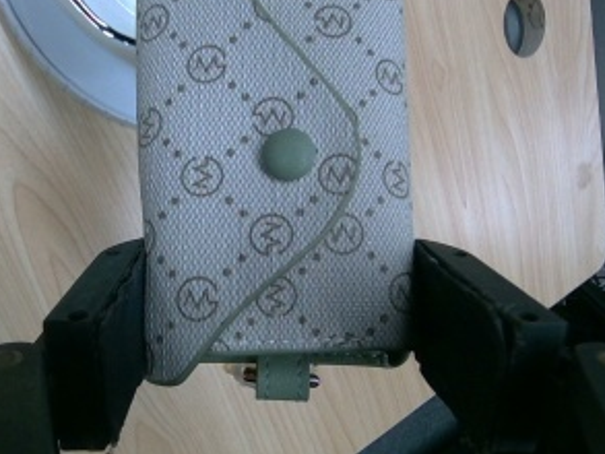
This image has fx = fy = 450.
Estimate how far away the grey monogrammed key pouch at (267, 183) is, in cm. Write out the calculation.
Actual size ~ 5.0 cm
Edges: (143, 189), (407, 178)
Size in pixels = sqrt((407 - 143)**2 + (189 - 178)**2) = 264 px
Depth = focal length * actual size / size in pixels = 450 * 5.0 / 264 = 8.5 cm
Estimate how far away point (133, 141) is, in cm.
23.3
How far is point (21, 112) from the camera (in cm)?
21.0
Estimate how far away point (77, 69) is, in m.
0.206
